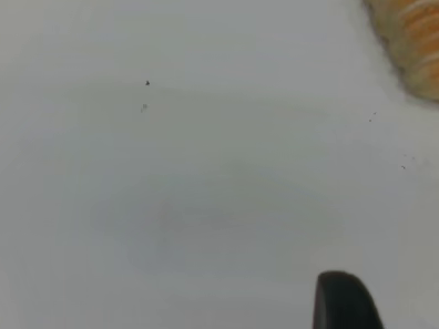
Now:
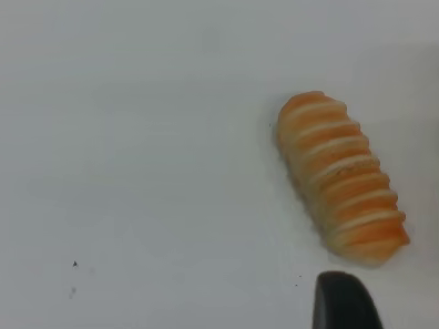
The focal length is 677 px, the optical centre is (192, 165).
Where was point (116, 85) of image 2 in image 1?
out of view
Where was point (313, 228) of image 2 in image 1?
[392, 71]
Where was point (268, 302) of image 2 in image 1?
[342, 134]
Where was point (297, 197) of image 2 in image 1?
[377, 42]
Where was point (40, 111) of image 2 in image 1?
out of view
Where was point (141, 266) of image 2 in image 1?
[214, 93]
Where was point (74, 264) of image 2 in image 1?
[148, 87]
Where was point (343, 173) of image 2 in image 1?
[429, 9]
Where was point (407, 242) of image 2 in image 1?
out of view
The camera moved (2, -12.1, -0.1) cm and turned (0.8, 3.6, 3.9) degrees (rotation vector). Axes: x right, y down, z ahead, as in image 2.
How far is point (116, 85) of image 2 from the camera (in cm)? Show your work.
Match in image 1: out of view, so can't triangulate
Estimated depth ≈ 58.2 cm
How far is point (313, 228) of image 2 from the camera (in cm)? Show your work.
Match in image 1: (392, 71)
Lens distortion: small
Corrected for the turn = (392, 71) rotated by (-0.8, -3.6, -3.9) degrees = (340, 70)
Parallax in y = 70 − 228 = -158 px
Pixels from centre = 70 − 165 = -95 px
Depth = (focal length × move down − pixels from centre × move ahead) / parallax = (677 × (-12.1) − (-95) × (-0.1)) / (-158) = (-8191.7 − 9.5) / (-158) = -8201.2 / (-158) = 51.9 cm
